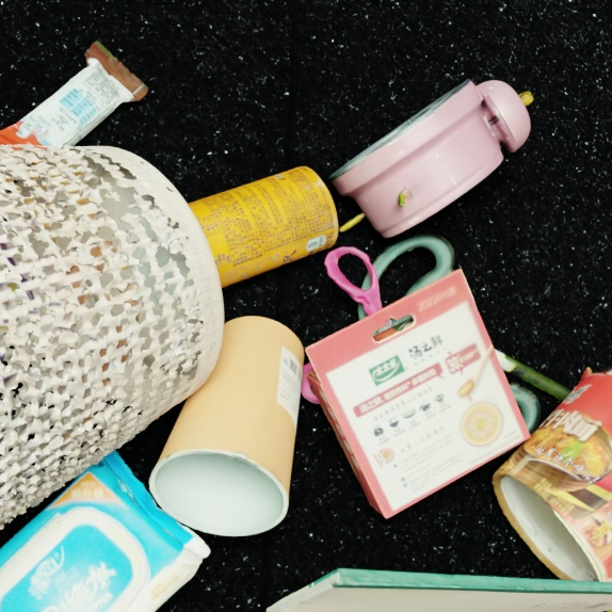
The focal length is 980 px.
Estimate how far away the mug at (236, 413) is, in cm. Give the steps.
Edges: (291, 330), (196, 530)
Actual size parallel to the image plane ~ 13.4 cm
Size in pixels = sqrt((291 - 196)**2 + (530 - 330)**2) = 221 px
Depth = focal length * actual size / size in pixels = 980 * 13.4 / 221 = 59.4 cm
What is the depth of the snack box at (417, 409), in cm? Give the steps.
Edges: (376, 310), (463, 477)
Actual size parallel to the image plane ~ 12.2 cm
Size in pixels = sqrt((463 - 376)**2 + (477 - 310)**2) = 188 px
Depth = focal length * actual size / size in pixels = 980 * 12.2 / 188 = 63.6 cm
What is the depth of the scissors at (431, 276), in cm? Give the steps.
Edges: (304, 395), (538, 396)
Actual size parallel to the image plane ~ 16.6 cm
Size in pixels = sqrt((538 - 304)**2 + (396 - 395)**2) = 234 px
Depth = focal length * actual size / size in pixels = 980 * 16.6 / 234 = 69.5 cm
